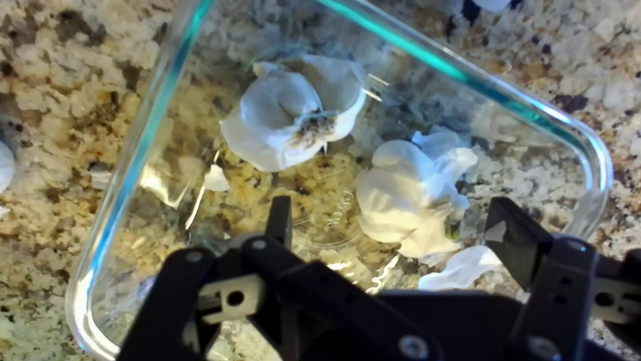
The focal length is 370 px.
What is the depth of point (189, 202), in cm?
19.3
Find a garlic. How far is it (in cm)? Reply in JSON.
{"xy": [294, 114], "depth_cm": 14.8}
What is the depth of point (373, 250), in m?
0.204
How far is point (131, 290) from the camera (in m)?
0.207
